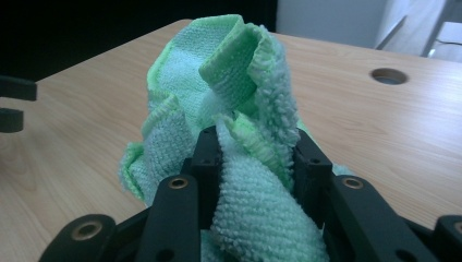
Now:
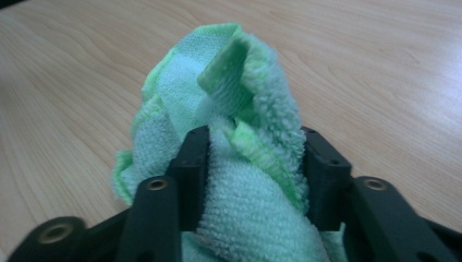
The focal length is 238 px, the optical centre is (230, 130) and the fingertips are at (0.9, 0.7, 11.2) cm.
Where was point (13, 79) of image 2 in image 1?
[43, 132]
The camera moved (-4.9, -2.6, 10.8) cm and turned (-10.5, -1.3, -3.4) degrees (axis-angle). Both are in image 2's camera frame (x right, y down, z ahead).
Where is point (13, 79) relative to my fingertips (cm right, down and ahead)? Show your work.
In image 1: (43, 132)
Lens distortion: small, but the parallax is too slight for a reliable depth
Depth by eye ≈ 22.9 cm
Right of the camera ≈ -21.1 cm
Down from the camera ≈ -5.0 cm
Offset = (right, down, depth) − fingertips = (-21.1, -5.0, 22.9) − (0.9, 0.7, 11.2) = (-22.0, -5.7, 11.7) cm
Is that point where the fingertips would close? no
